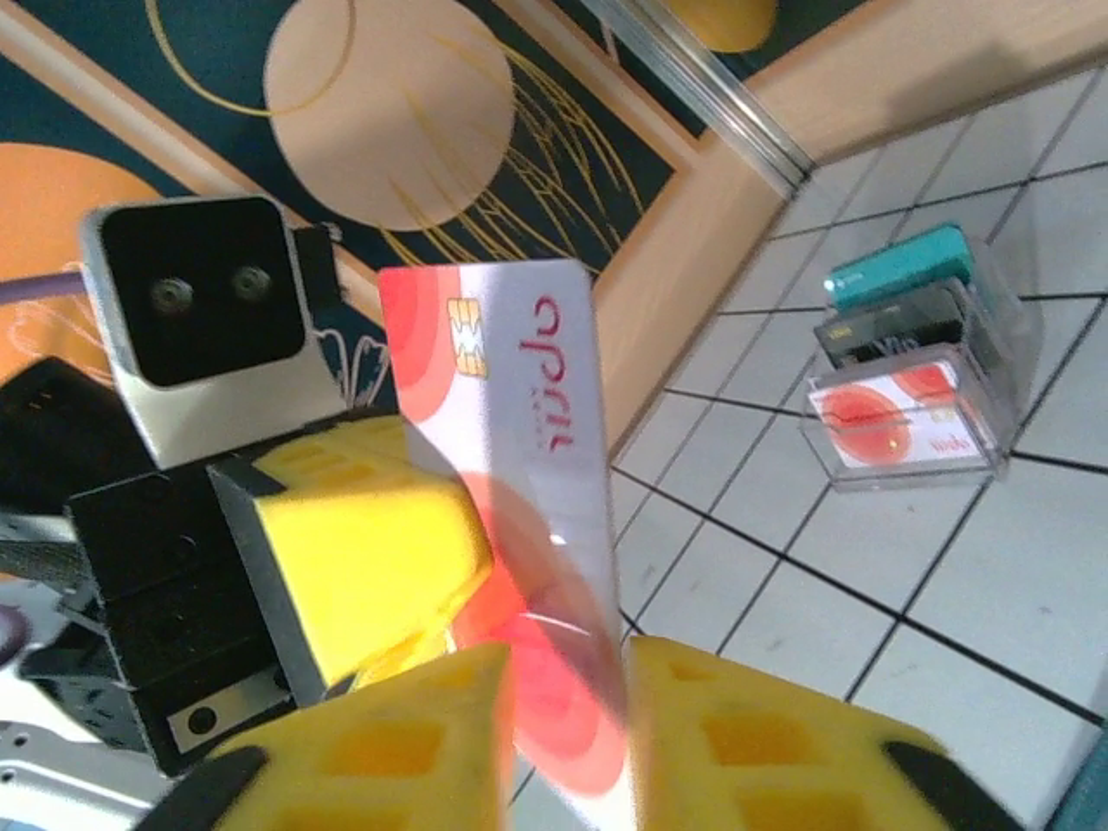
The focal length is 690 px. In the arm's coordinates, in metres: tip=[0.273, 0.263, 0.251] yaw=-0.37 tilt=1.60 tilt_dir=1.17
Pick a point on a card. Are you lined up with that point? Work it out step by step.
Card: pixel (521, 435)
Spot straight below the gripper: (573, 678)
Gap right in the picture ~ 0.019 m, after correcting for the viewing angle (in raw pixels, the point is left of the landing spot)
Gap up in the picture ~ 0.012 m
Picture right, in the arm's axes = (cos(yaw), sin(yaw)) = (cos(-0.37), sin(-0.37)) = (0.932, -0.362)
Picture up, in the arm's axes = (-sin(yaw), cos(yaw)) = (0.362, 0.932)
Move = gap right * picture right + gap up * picture up = 0.019 * (0.932, -0.362) + 0.012 * (0.362, 0.932) = (0.022, 0.004) m
Target = tip + move = (0.273, 0.263) + (0.022, 0.004) = (0.295, 0.267) m
Length of the move = sqrt(0.022**2 + 0.004**2) = 0.022 m
Lined up (within 0.02 m)? 0.022 >= 0.02, so no
